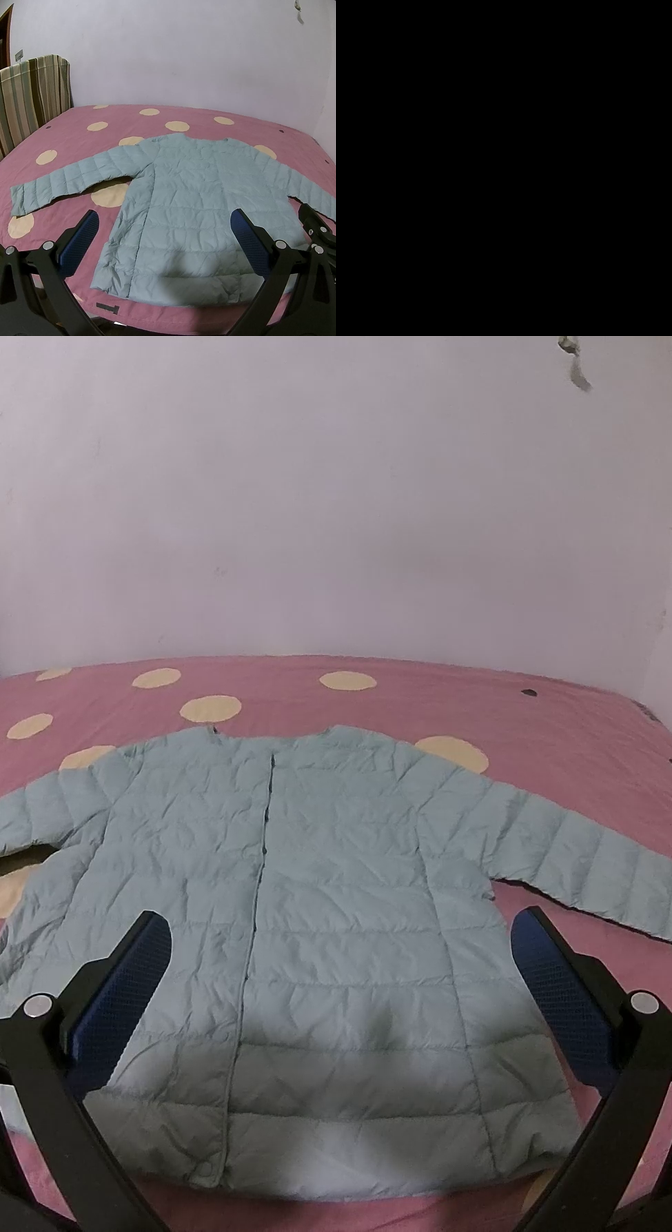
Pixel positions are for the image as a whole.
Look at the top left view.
* **the pink bedspread at pixel 62,134 depth from viewpoint:** 64.2 centimetres
* **3D dist the pink bedspread at pixel 62,134 to the surface at 289,189:** 96.3 centimetres
* **nearest to cam (the surface at 118,213|the surface at 104,294):** the surface at 104,294
* **closer to viewer the surface at 113,221 vs the surface at 289,189:** the surface at 113,221
